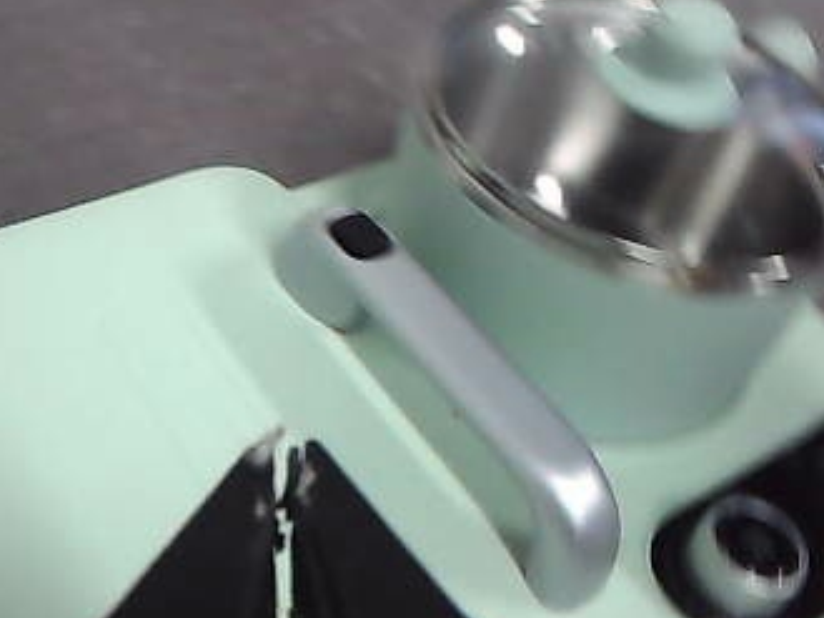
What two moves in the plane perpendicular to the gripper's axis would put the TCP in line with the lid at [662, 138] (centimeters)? right 12.5 cm; down 4.0 cm
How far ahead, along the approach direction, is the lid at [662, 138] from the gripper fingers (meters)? 0.258 m
